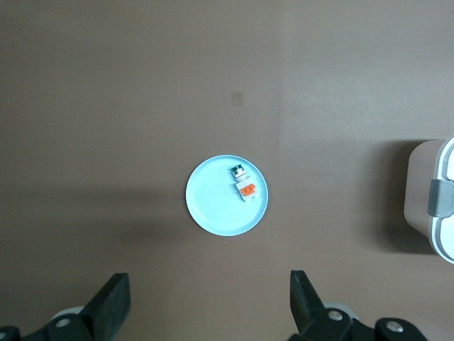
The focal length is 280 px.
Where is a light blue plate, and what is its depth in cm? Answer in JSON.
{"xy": [213, 202], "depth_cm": 62.7}
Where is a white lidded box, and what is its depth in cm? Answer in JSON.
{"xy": [438, 202], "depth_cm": 46.7}
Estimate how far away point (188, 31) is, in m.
0.587
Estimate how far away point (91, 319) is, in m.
0.113
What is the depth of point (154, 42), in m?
0.594
